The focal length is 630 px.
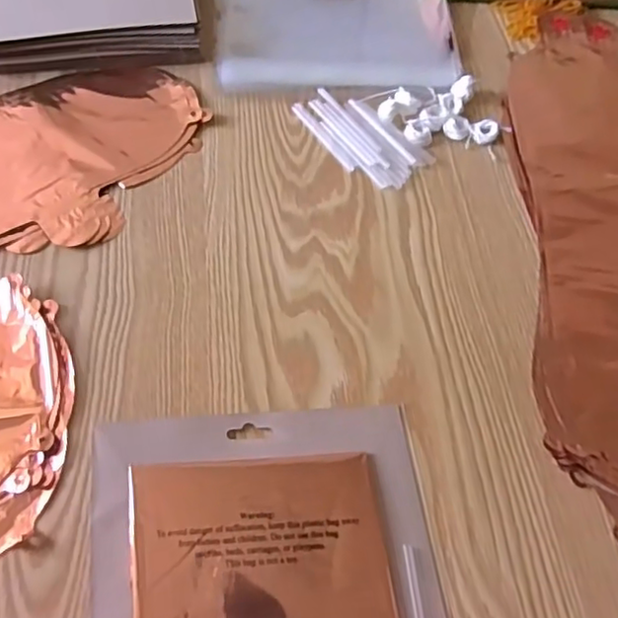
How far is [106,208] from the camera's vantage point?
1.516 ft

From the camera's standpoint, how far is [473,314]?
464 millimetres

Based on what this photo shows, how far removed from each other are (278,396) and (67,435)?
0.137 metres

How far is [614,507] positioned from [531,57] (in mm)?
377

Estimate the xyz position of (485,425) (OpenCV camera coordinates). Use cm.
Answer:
(10.6, 7.1, 42.8)

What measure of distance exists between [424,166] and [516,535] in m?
0.274

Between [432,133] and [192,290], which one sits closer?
[192,290]

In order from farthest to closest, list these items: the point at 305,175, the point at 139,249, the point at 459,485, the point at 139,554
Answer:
the point at 305,175 > the point at 139,249 > the point at 459,485 > the point at 139,554

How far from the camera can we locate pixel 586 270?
1.601ft

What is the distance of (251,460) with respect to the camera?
1.285ft

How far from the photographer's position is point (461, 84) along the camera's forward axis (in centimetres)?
55.0

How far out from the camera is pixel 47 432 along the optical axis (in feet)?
1.248

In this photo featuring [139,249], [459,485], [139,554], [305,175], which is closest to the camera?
[139,554]

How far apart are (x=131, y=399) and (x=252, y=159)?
0.715 feet

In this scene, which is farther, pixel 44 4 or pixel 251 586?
pixel 44 4

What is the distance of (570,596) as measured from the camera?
39.1cm

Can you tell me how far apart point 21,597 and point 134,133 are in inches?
13.51

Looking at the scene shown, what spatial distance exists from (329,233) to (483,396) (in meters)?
0.154

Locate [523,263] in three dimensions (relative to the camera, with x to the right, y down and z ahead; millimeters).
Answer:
(150, -36, 488)

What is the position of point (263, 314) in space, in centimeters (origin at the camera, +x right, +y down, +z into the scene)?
(-3.6, 0.2, 44.2)

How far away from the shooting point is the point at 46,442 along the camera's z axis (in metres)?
0.378

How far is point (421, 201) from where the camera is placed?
1.651 feet

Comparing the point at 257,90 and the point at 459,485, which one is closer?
the point at 459,485
